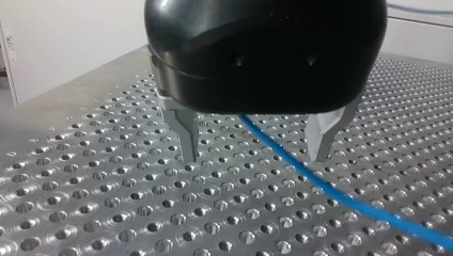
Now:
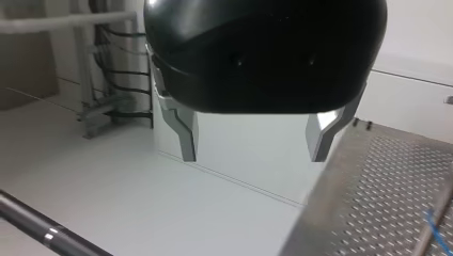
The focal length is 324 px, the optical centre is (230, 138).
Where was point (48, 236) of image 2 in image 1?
out of view
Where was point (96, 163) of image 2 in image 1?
out of view
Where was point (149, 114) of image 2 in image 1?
[6, 72]
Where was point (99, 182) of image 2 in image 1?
out of view
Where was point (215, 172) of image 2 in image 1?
hidden
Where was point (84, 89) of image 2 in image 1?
out of view
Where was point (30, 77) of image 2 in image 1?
out of view
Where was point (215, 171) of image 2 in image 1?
hidden
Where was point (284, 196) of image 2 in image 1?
hidden
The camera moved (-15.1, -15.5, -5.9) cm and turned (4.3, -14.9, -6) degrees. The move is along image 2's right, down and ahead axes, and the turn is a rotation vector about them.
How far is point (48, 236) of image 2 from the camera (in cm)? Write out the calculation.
Match in image 1: out of view, so can't triangulate
Depth ~ 40.3 cm
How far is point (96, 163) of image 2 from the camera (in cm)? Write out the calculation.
Match in image 1: out of view, so can't triangulate
Depth ~ 170.3 cm
